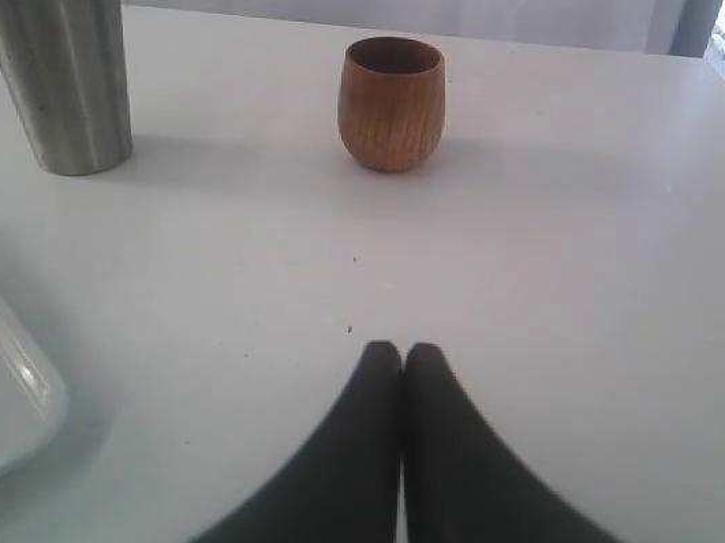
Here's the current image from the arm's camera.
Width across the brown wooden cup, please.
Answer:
7 cm
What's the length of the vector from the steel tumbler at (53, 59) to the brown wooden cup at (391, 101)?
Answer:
20 cm
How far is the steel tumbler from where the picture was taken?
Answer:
40 cm
